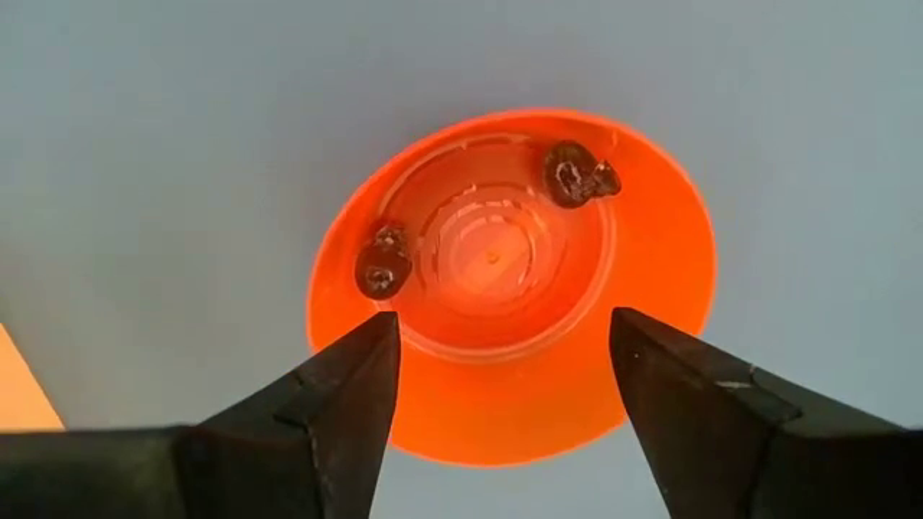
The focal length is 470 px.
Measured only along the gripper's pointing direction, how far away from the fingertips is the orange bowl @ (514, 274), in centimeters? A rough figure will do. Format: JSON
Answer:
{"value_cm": 7}
